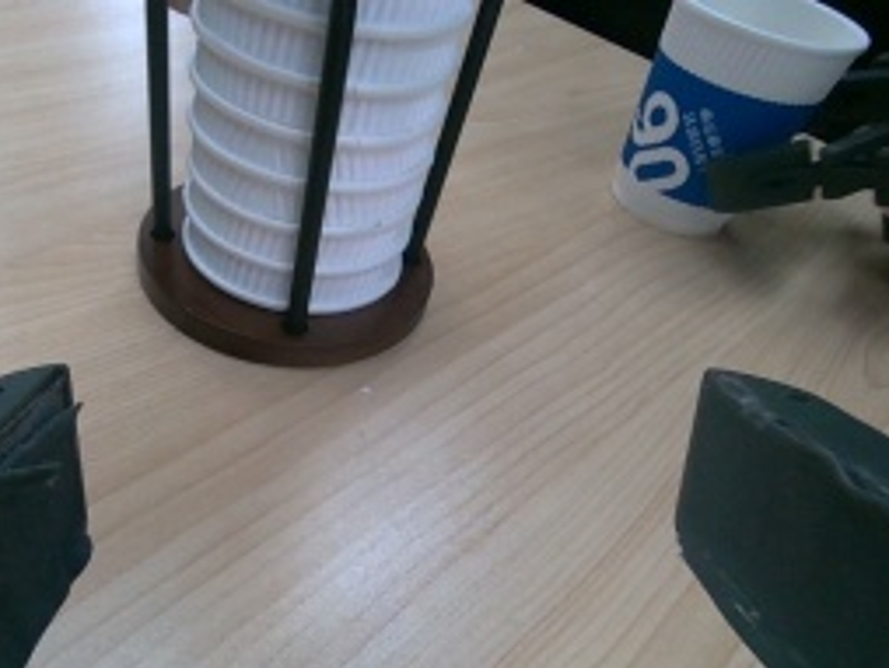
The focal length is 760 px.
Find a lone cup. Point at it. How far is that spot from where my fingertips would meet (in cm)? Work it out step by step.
Where the fingertips would meet: pixel (400, 470), depth ≈ 11.4 cm
Lone cup: pixel (729, 106), depth ≈ 30.8 cm
Ahead = object depth - fingertip depth = 30.8 - 11.4 = 19.4 cm
Right of the fingertips ≈ 15.1 cm
Down from the fingertips ≈ -13.6 cm
Total distance = sqrt(ahead^2 + right^2 + down^2) = sqrt(19.4^2 + 15.1^2 + (-13.6)^2) = 28.1 cm
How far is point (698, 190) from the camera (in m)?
0.337
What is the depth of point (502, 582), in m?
0.205
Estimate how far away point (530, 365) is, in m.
0.271
